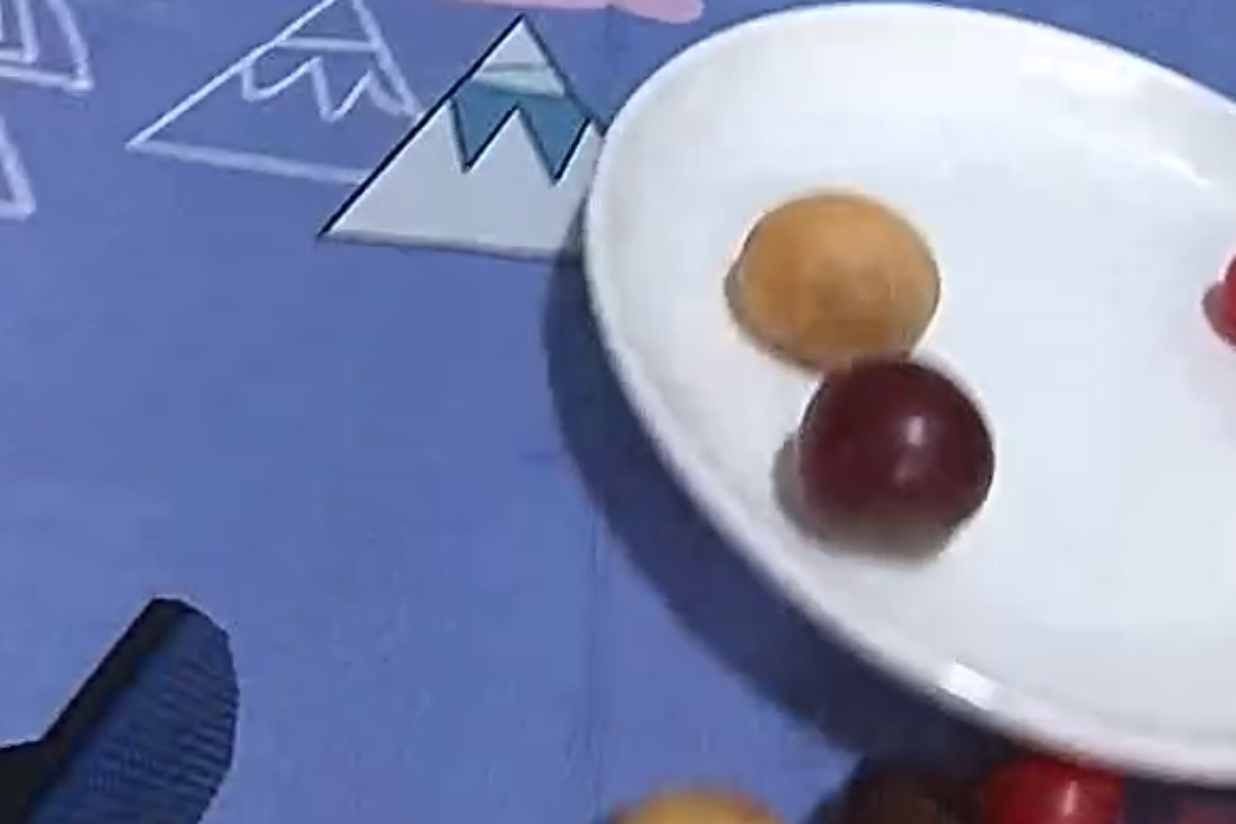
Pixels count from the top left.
Suppose the image is cut down the middle and the two halves trade places. Would the dark plum then sit in the left-hand half?
a: no b: yes

b: yes

If the items were numbered upward starting from the bottom of the picture, which of the tan round fruit located at x=833, y=275 or the dark plum gets the larger number?
a: the tan round fruit b: the dark plum

a: the tan round fruit

